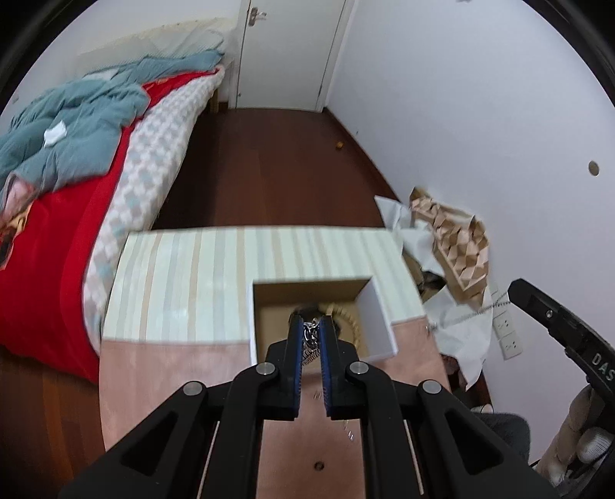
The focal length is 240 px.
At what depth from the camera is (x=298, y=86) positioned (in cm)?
180.7

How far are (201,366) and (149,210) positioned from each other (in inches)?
14.34

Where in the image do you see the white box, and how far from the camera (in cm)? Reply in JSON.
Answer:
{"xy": [379, 306], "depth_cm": 32.0}

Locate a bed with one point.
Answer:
(78, 187)

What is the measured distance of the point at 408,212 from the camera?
959 millimetres

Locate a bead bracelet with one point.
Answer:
(353, 322)

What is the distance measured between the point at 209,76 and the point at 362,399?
1.692 meters

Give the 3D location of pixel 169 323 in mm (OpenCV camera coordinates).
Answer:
(-211, 94, 302)

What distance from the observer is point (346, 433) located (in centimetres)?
26.4

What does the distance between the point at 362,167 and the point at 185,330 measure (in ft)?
5.137

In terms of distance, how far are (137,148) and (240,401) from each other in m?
0.717

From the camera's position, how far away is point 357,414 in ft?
0.219

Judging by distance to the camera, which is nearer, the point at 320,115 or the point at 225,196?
the point at 225,196

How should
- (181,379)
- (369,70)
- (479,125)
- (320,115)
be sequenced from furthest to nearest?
(320,115) > (369,70) > (479,125) > (181,379)

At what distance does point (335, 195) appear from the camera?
129.5 cm

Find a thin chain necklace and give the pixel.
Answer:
(464,315)

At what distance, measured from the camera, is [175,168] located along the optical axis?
1.791ft

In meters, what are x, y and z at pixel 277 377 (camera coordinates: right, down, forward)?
(-0.011, 0.042, 0.076)

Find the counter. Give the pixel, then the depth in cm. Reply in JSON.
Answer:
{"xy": [184, 375], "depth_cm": 26.6}

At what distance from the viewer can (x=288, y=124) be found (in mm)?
1760

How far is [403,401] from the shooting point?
6.7cm

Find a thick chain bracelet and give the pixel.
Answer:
[311, 341]

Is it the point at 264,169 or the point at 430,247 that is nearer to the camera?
the point at 430,247
